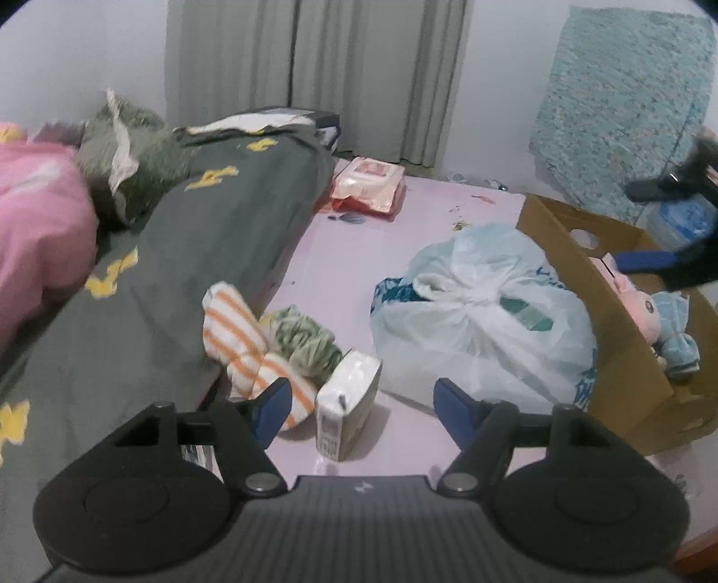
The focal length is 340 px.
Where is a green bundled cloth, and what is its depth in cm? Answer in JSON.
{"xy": [308, 343], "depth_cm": 22.5}
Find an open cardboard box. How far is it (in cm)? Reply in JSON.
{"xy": [565, 250], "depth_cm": 34.6}
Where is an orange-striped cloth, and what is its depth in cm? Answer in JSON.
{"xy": [237, 345], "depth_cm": 23.3}
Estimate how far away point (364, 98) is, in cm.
210.7
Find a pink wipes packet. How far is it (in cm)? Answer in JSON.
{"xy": [369, 184], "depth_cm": 53.2}
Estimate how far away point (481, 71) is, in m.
1.640
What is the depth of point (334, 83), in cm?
206.4
